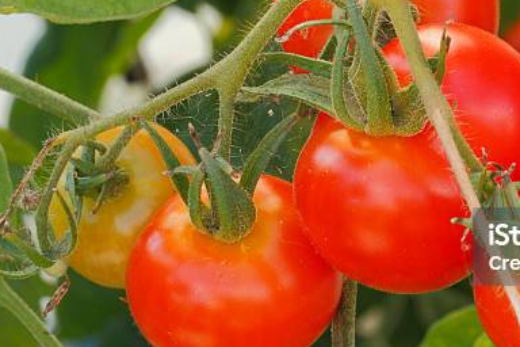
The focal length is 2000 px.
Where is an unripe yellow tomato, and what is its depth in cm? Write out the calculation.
Location: (121, 208)
Edges: (81, 274), (165, 129)
Size in pixels = √((165 − 81)² + (274 − 129)²) = 168 px
Actual size ≈ 4.9 cm
Distance = focal length × actual size / size in pixels = 2000 × 4.9 / 168 = 58.3 cm
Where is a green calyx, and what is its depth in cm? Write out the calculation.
Location: (354, 80)
Edges: (267, 56), (440, 80)
Size in pixels = √((440 − 267)² + (80 − 56)²) = 175 px
Actual size ≈ 4.4 cm
Distance = focal length × actual size / size in pixels = 2000 × 4.4 / 175 = 50.3 cm
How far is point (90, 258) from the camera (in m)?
0.595
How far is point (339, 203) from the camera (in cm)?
51.6
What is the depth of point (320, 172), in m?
0.518
